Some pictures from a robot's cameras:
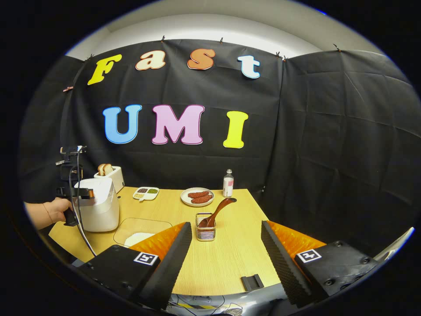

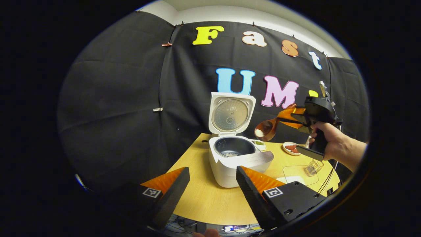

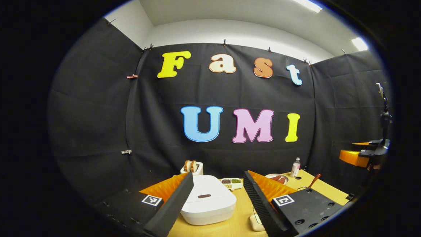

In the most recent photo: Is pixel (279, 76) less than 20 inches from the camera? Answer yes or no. no
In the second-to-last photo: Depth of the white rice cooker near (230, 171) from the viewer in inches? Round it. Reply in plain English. It's 12 inches away.
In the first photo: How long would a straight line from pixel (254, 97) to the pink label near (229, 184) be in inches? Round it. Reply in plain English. 30 inches
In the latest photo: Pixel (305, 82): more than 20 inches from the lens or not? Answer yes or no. yes
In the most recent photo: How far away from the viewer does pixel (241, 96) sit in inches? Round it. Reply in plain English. 35 inches, roughly.
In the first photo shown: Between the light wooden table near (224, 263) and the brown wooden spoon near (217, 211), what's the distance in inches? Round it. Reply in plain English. Roughly 9 inches.
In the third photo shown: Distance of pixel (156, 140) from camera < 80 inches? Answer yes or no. yes
